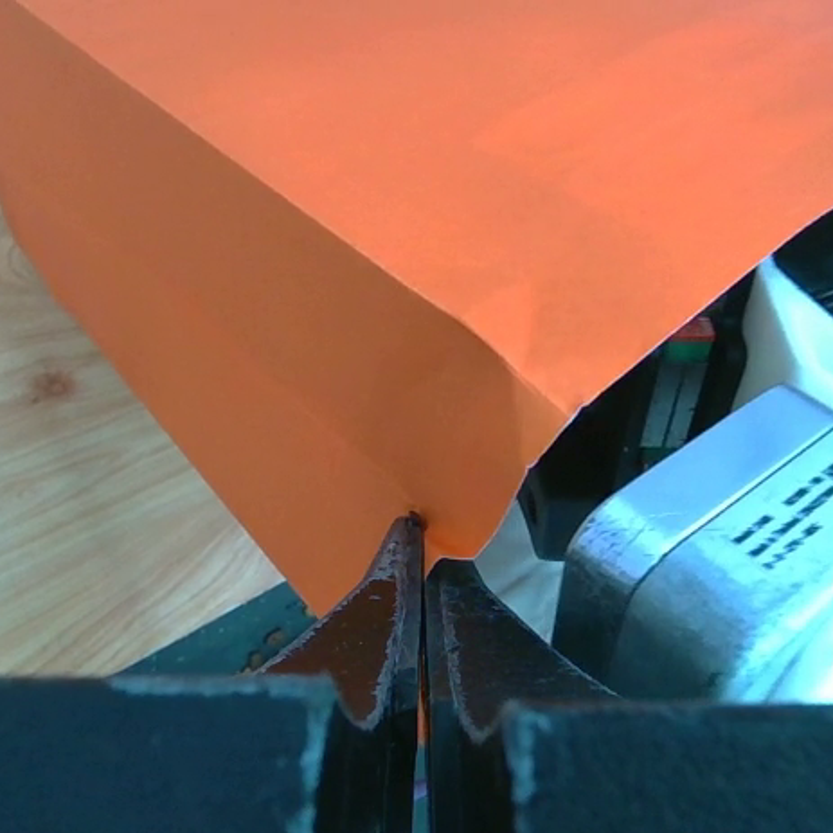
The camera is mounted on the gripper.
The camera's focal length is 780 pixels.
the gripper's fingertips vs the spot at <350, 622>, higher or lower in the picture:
Higher.
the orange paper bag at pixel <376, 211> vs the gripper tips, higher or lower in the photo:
Higher.
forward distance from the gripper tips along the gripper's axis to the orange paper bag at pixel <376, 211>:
2.3 centimeters.
